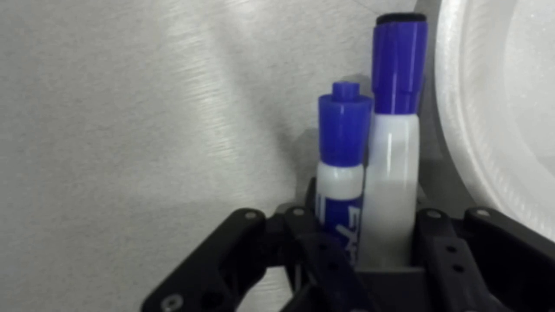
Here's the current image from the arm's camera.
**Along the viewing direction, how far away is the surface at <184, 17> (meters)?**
around 0.162 meters

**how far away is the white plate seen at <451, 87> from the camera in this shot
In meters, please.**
around 0.127 meters

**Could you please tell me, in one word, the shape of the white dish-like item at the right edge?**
Round

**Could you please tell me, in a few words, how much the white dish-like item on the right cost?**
Can't tell from the photo

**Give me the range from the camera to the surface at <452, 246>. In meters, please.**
around 0.098 meters

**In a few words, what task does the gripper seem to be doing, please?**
Grasping two markers

